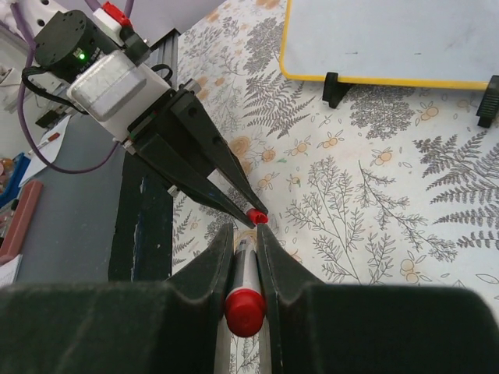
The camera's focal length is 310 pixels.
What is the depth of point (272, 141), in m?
0.38
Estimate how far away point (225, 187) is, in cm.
39.0
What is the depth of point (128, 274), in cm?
41.0
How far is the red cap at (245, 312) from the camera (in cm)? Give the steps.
Actual size ≈ 1.1 cm
Endpoints: (244, 288), (247, 336)
Size in the image = √((247 − 244)² + (336 − 288)²) = 48 px
Distance = focal length × actual size / size in the image = 310 × 1.1 / 48 = 7.1 cm
